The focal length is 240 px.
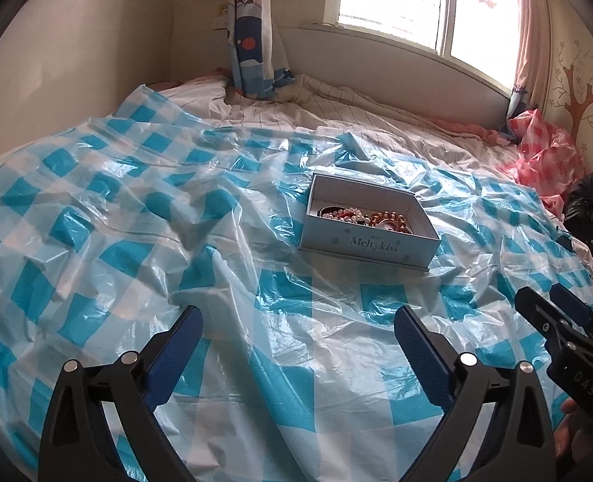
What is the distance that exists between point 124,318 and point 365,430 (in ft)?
0.753

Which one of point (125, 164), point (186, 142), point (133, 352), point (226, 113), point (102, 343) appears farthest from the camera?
point (226, 113)

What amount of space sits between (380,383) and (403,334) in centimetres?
9.6

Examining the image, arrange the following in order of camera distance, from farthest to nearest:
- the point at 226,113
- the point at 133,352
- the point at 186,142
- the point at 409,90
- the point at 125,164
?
1. the point at 409,90
2. the point at 226,113
3. the point at 186,142
4. the point at 125,164
5. the point at 133,352

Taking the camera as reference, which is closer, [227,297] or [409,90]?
[227,297]

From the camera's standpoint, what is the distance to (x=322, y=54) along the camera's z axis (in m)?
0.862

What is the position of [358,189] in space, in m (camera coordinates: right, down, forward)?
(0.103, -0.085, 0.388)

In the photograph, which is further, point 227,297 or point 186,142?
point 186,142

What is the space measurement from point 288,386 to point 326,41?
1230mm

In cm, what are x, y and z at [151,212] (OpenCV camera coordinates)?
(-21.1, -4.2, 30.5)

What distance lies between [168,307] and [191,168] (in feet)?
1.023

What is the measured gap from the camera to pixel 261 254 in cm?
27.3

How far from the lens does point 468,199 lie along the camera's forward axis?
16.40 inches

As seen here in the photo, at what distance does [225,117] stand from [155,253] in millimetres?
603

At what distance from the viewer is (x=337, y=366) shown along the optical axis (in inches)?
6.94

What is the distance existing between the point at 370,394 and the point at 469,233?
325mm

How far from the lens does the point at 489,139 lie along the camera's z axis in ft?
2.938

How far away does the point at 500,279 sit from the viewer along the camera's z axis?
0.843ft

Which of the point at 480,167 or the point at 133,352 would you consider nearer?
the point at 133,352

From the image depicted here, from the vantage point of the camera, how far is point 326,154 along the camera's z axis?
0.563 meters

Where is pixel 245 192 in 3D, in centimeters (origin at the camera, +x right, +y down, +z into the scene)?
(-7.8, -7.5, 36.3)

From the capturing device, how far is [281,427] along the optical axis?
0.121m

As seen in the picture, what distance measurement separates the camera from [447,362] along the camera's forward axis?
64 millimetres
